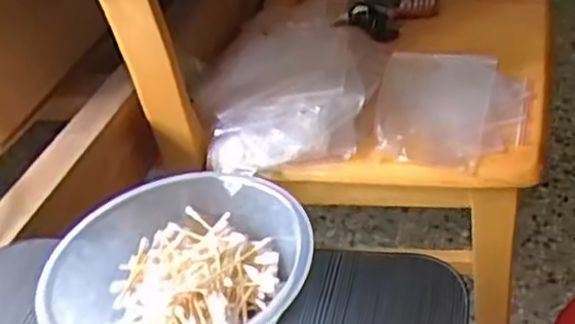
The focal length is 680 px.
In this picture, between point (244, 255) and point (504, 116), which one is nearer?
point (244, 255)

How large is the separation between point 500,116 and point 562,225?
492 mm

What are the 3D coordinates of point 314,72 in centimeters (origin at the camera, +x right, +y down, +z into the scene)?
(3.4, -10.1, 78.9)

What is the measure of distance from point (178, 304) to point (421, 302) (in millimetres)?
164

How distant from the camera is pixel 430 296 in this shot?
18.47 inches

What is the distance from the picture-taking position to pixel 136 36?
2.292 ft

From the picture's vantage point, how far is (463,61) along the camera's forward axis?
2.541ft

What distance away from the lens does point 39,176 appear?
2.301ft

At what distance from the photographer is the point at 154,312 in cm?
47.8

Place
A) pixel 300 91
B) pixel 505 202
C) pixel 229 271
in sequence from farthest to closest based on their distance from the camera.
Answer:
pixel 300 91 → pixel 505 202 → pixel 229 271

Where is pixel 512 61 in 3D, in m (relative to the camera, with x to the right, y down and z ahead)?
(0.292, -0.133, 0.853)

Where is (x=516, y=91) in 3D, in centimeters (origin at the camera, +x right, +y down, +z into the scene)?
(25.8, -8.2, 73.9)

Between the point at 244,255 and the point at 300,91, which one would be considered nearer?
the point at 244,255

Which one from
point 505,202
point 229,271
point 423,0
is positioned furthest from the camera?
point 423,0

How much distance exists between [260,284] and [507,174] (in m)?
0.300

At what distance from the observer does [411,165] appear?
26.79 inches

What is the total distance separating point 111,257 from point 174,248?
4.3cm

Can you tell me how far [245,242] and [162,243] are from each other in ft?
0.201

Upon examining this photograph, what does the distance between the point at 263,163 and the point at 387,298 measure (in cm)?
27.8

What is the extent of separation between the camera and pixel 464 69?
0.770 m

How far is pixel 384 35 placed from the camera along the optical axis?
898 mm

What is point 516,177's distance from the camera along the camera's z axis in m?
0.651
